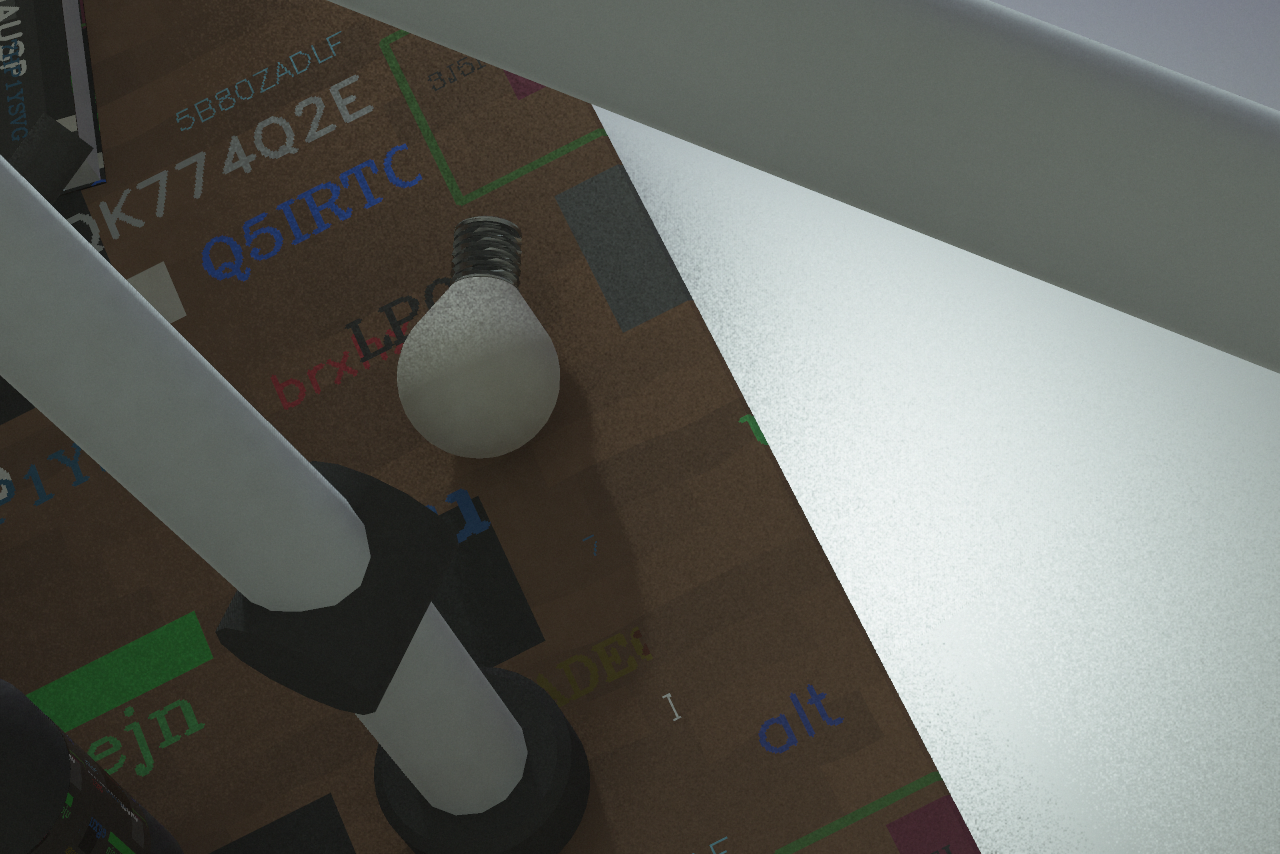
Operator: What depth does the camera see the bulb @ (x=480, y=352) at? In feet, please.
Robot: Maybe 3.9 ft.
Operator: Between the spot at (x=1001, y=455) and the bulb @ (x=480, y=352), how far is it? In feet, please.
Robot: Approximately 3.5 ft.
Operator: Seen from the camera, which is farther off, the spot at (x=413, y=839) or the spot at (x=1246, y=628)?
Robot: The spot at (x=1246, y=628) is the more distant one.
